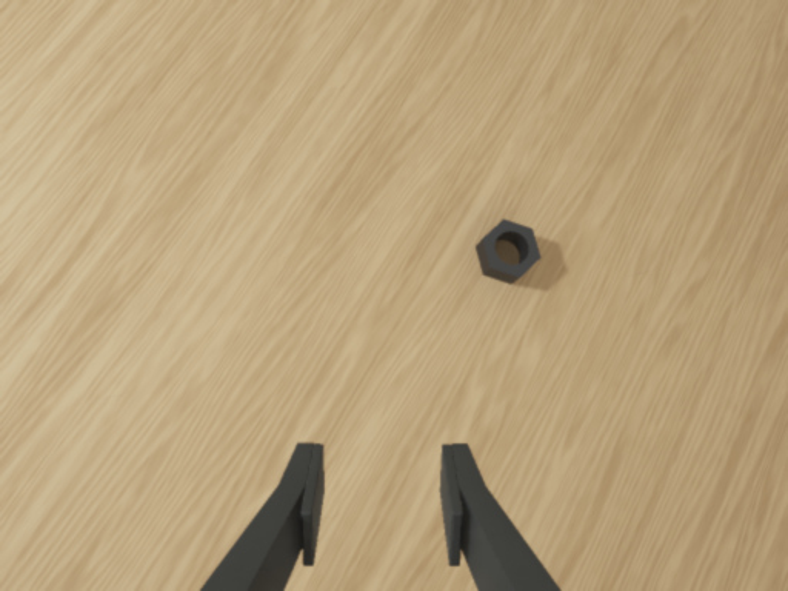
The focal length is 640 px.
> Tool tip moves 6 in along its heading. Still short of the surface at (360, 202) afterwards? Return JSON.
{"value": true}
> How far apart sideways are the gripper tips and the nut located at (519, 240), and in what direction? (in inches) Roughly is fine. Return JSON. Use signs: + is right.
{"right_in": 3}
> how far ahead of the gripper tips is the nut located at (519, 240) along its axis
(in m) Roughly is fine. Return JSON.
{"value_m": 0.24}
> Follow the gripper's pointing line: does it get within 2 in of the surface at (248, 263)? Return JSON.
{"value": false}
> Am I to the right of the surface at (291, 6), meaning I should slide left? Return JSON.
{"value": true}
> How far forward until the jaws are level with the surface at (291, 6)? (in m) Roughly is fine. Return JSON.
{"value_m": 0.32}
